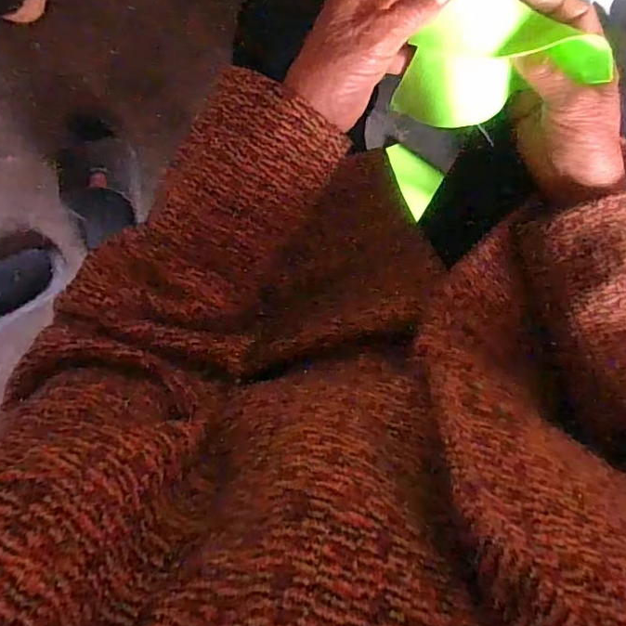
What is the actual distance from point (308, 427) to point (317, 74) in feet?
0.613

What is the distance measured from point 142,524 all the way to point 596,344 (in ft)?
0.887

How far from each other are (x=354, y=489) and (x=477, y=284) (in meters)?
0.202

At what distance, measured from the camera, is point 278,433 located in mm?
240

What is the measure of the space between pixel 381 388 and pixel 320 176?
0.431 ft

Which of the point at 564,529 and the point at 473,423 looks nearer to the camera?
the point at 564,529

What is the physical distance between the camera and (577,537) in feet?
0.721

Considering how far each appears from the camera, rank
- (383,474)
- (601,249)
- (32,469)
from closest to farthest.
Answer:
(32,469) < (383,474) < (601,249)

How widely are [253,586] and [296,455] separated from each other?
52 mm

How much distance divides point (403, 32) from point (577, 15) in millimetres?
126

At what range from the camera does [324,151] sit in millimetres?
310

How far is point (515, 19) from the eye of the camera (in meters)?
0.301

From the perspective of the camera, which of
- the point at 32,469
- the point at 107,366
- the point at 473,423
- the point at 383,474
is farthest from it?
the point at 107,366

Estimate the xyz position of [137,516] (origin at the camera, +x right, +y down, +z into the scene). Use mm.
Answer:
(-60, 68, 215)

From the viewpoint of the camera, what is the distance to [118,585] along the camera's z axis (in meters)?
0.201

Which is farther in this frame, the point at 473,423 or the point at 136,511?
the point at 473,423

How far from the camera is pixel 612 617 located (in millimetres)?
196

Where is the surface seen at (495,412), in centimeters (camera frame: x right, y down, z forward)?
(8.4, 4.2, 25.3)

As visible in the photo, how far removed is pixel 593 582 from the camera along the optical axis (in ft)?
0.670

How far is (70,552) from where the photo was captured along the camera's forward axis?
0.188 m

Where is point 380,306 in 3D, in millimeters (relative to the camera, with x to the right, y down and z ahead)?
(46, -8, 358)

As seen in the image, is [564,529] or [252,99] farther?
[252,99]

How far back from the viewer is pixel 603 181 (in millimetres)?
322
